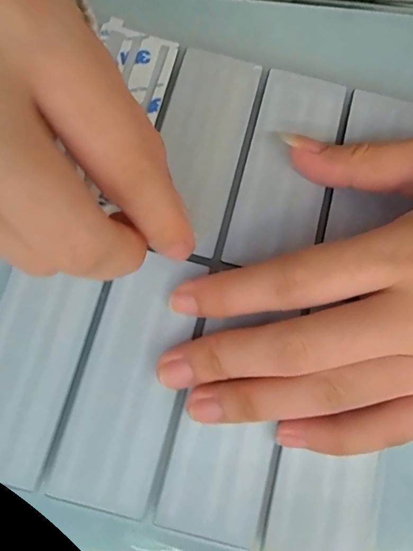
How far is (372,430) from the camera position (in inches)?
5.18

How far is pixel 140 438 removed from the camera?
14.6 cm

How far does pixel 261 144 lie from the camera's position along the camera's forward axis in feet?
0.573

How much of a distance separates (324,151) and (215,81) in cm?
6.0

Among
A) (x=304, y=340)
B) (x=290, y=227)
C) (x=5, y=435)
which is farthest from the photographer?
(x=290, y=227)

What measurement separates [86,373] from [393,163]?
0.138 meters

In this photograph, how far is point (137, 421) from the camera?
0.147 metres

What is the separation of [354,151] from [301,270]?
0.200 ft

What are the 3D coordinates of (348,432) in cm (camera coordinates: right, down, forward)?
(4.7, 5.2, 13.3)

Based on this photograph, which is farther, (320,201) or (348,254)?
(320,201)

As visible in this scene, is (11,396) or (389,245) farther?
(11,396)

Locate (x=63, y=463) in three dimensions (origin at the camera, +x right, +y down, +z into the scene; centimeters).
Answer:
(-5.0, 6.6, 14.2)

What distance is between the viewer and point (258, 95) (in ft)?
0.590

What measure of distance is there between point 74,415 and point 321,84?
0.174 m

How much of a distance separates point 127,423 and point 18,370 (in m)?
0.045

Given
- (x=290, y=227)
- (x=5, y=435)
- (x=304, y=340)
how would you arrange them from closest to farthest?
(x=304, y=340) < (x=5, y=435) < (x=290, y=227)

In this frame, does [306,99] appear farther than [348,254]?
Yes

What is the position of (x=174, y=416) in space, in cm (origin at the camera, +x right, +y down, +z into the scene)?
(-1.2, 5.2, 14.8)

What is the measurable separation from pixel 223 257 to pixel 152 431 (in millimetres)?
71

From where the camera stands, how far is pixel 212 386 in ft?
0.466

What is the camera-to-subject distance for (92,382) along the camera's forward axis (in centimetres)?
14.9

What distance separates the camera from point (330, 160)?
0.518 ft

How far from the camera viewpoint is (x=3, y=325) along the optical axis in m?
0.151
